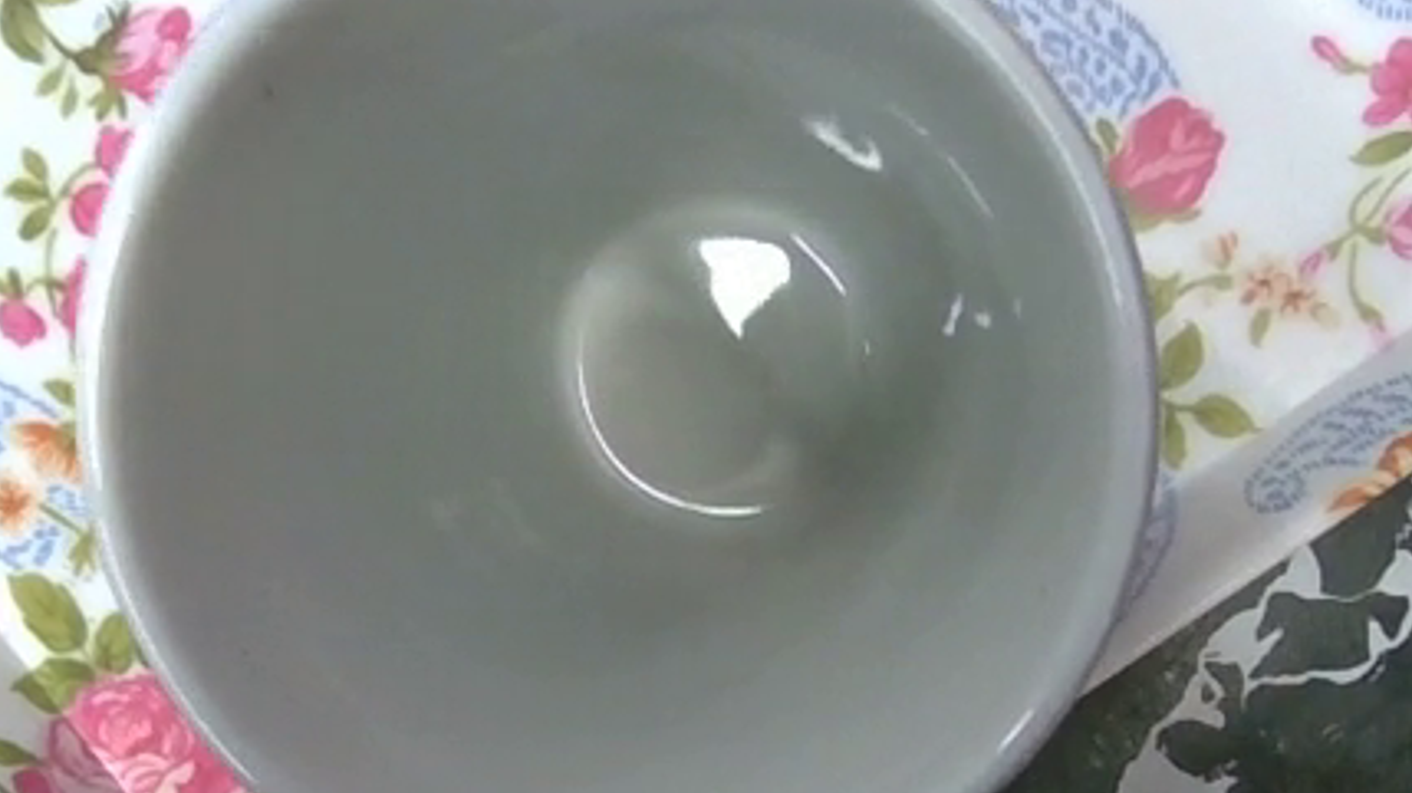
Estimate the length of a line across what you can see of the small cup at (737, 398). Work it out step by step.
Real span ≈ 6.6 cm
Opposite edges: (80, 398), (1150, 398)
Span in the image = 1150 - 80 = 1070 px
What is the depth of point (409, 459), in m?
0.109
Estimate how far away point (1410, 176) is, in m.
0.164
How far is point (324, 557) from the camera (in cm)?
10.1
